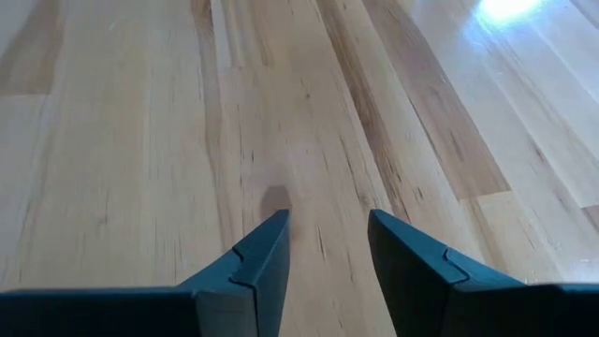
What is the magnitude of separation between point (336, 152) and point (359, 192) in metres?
0.029

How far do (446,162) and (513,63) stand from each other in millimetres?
145

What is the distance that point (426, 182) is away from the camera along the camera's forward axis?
189mm

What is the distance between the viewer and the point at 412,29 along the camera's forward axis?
0.872 ft

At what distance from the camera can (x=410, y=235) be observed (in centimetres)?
8.2

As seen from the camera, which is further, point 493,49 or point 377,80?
point 493,49

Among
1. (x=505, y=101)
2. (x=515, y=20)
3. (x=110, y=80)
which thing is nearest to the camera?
(x=110, y=80)

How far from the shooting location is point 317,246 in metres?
0.157

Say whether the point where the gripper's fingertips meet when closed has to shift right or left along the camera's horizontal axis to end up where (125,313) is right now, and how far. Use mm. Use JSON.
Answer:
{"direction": "left", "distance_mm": 32}

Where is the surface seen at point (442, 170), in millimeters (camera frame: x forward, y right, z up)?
(195, 88, 0)

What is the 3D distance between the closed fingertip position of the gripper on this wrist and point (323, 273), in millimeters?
53

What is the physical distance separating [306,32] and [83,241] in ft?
0.661

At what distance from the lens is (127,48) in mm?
199

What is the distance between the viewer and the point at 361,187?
0.585 feet

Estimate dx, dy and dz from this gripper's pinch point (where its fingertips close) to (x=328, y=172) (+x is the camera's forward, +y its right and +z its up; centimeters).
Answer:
(7.0, 0.3, 1.7)

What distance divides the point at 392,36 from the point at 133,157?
218mm

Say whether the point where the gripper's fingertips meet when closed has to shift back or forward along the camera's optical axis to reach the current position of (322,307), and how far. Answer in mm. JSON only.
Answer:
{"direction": "forward", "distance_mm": 34}

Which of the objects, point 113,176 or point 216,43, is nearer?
point 113,176

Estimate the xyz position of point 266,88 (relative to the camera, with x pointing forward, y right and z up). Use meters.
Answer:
(0.203, -0.026, 0.055)

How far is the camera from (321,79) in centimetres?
21.6

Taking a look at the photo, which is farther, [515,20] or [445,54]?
[515,20]

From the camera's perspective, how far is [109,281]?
0.133 metres

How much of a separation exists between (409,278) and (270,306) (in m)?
0.034

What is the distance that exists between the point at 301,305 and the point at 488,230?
4.69 inches

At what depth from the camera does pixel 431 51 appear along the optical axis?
255 mm

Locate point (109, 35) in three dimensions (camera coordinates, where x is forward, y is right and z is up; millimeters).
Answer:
(202, -132, 91)

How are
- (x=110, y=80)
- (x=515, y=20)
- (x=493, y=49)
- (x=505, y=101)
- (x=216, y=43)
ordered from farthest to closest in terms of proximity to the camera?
(x=515, y=20), (x=493, y=49), (x=505, y=101), (x=216, y=43), (x=110, y=80)
